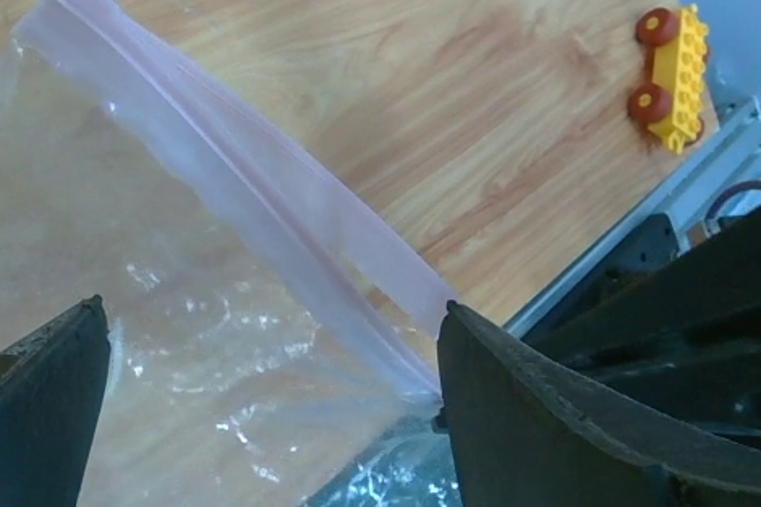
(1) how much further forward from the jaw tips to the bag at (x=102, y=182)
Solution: 12.2 cm
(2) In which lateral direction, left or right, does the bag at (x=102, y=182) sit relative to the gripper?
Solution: left
